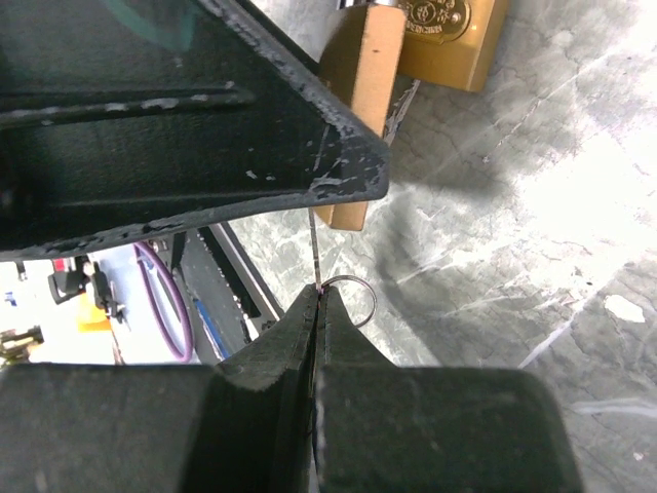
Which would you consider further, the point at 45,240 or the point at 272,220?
the point at 272,220

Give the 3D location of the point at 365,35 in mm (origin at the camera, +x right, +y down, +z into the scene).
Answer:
(6, -44, 84)

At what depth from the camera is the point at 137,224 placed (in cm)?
7.7

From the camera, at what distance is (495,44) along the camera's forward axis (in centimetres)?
10.1

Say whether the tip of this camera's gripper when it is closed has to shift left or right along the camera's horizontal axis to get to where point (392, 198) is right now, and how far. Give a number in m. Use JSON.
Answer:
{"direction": "right", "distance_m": 0.026}

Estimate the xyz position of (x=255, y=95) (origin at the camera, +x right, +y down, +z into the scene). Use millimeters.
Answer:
(-16, -29, 78)

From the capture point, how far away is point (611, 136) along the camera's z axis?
90mm

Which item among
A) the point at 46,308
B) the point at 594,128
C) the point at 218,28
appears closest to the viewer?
the point at 218,28

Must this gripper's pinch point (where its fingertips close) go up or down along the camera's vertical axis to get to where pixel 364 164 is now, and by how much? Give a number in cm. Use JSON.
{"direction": "up", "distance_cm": 3.6}

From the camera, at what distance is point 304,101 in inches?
3.16

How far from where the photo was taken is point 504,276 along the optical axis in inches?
4.64

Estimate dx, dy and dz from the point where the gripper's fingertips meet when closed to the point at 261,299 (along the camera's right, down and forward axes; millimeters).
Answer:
(-44, 18, 116)

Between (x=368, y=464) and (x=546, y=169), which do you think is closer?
(x=368, y=464)

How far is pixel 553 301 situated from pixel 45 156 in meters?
0.122

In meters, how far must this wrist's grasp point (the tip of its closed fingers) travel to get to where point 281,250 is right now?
0.074

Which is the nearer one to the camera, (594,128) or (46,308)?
(594,128)

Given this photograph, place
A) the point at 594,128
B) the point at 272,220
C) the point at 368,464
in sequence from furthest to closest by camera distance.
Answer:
the point at 272,220, the point at 594,128, the point at 368,464

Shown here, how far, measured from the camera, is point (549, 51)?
0.317 ft

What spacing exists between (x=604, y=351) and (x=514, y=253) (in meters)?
0.033

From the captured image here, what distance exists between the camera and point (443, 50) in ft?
0.347

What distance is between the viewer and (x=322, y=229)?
18.4 cm

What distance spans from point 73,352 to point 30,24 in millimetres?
2647

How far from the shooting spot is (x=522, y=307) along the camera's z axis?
116 mm

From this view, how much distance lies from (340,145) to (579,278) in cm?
7.0

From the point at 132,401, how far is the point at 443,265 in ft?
0.379

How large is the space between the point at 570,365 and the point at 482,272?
3.4cm

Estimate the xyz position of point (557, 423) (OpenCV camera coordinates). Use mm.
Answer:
(17, 14, 31)
